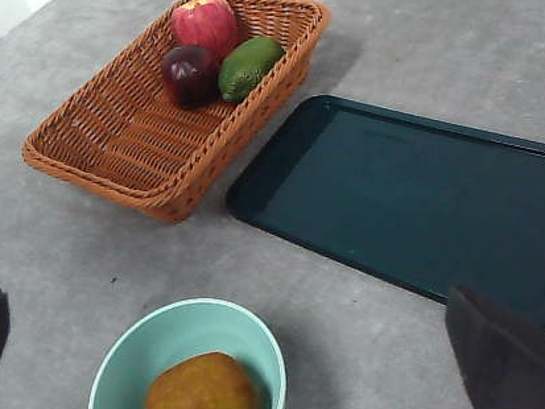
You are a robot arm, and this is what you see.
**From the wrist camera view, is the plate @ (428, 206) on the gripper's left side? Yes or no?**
No.

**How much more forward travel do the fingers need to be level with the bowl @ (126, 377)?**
19.7cm.

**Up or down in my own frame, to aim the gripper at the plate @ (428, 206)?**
Down.

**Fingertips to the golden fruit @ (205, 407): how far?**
24.9cm.

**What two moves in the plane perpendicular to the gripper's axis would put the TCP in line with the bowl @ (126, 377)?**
6.4cm left / 19.0cm down.

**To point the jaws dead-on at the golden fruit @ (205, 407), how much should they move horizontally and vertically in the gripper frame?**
1.3cm left / 18.4cm down.

